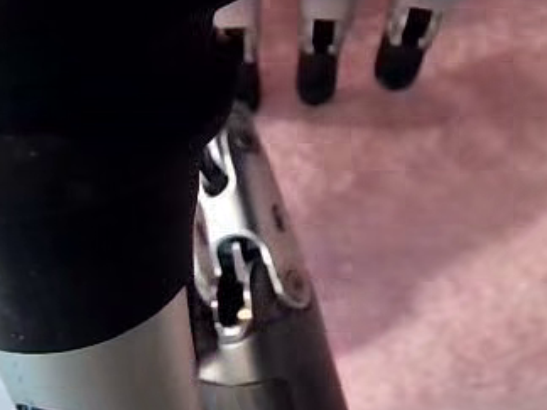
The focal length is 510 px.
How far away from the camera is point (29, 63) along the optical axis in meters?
0.056

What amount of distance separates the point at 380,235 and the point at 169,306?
0.143 meters

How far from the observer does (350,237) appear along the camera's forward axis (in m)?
0.210

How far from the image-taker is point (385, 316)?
0.219m

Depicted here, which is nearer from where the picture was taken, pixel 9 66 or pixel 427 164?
pixel 9 66

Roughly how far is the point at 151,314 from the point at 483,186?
6.10 inches

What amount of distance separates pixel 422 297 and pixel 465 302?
1.6 centimetres

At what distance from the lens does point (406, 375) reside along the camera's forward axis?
0.227 m

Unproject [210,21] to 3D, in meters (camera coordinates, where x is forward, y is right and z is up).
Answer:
(0.072, -0.009, 0.027)

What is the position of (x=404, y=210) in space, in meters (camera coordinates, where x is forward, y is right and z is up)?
(0.202, 0.052, -0.002)

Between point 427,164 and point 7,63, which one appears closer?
point 7,63

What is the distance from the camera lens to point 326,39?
6.34 inches

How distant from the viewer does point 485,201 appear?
195 mm

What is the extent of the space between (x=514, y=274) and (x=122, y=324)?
175mm

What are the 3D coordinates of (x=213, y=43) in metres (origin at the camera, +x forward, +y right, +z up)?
(0.071, -0.008, 0.023)

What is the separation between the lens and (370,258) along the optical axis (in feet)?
0.694

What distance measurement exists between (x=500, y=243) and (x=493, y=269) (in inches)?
0.42

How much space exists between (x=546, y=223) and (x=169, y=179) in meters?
0.175

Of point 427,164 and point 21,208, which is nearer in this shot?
point 21,208

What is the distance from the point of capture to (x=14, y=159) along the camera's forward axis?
6.2 cm

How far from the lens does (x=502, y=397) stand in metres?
0.221
